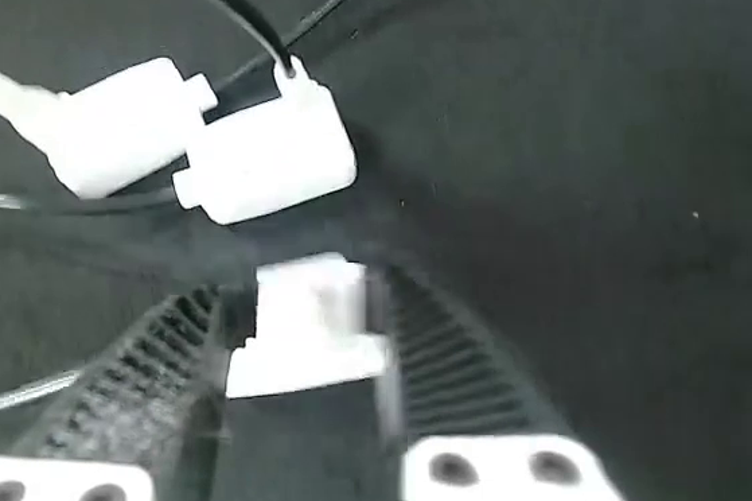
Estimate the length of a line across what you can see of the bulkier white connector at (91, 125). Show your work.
Real size ≈ 3.6 cm
Endpoints: (91, 86), (93, 196)
Size in pixels = √((93 − 91)² + (196 − 86)²) = 110 px
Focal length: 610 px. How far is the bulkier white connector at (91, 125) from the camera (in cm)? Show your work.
Depth = focal length × real size ÷ size in pixels = 610 × 3.6 ÷ 110 = 20.0 cm
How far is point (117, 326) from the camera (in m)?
0.191
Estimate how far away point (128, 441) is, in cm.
8.1
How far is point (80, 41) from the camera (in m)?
0.228
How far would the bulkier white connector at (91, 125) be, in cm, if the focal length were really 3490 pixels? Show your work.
Depth = focal length × real size ÷ size in pixels = 3490 × 3.6 ÷ 110 = 114.2 cm
